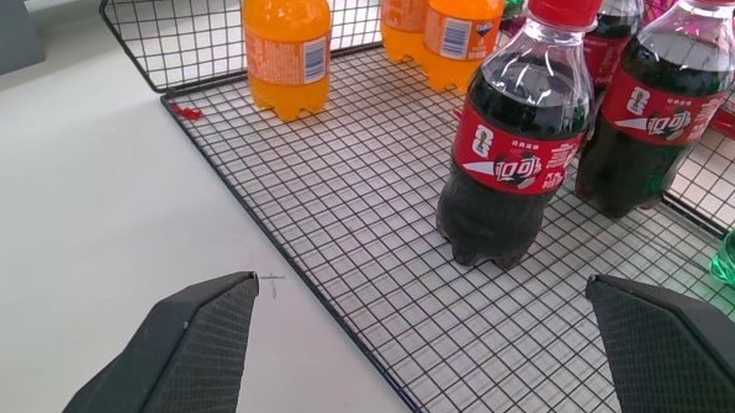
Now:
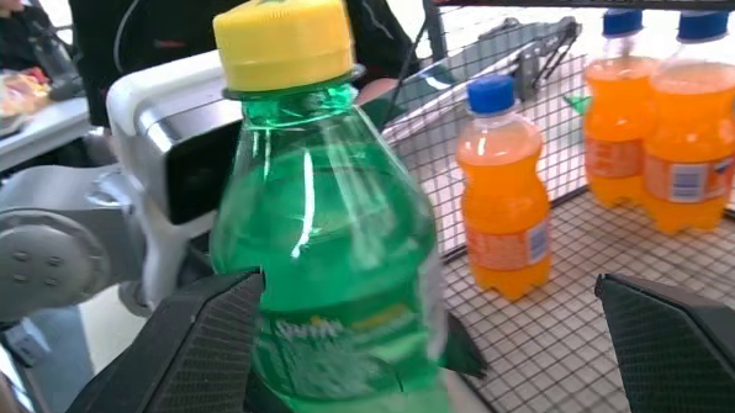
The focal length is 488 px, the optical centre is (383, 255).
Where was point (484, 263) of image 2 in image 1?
[259, 74]
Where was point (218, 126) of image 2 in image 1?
out of view
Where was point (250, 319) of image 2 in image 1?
on the gripper
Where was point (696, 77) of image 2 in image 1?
out of view
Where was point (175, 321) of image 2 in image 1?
on the gripper
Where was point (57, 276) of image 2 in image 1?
out of view
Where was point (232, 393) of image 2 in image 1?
on the gripper
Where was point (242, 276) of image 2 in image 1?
on the gripper
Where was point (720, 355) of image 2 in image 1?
on the gripper
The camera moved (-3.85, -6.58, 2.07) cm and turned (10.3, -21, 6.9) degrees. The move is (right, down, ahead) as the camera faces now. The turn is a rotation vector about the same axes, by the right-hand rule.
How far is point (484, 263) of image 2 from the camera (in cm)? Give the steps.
In image 1: (259, 74)
Lens distortion: small
Corrected for the turn = (259, 74) rotated by (-10.3, 21, -6.9) degrees = (428, 177)
Disparity in y = 177 − 263 = -86 px
Pixels from centre = 177 − 255 = -78 px
Depth = (focal length × move down − pixels from centre × move ahead) ÷ disparity = (488 × (-6.58) − (-78) × 2.07) ÷ (-86) = (-3211.04 − (-161.46)) ÷ (-86) = -3049.58 ÷ (-86) = 35.5 cm
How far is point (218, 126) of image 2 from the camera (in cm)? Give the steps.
In image 1: out of view, so can't triangulate
Depth by eye ≈ 14.5 cm
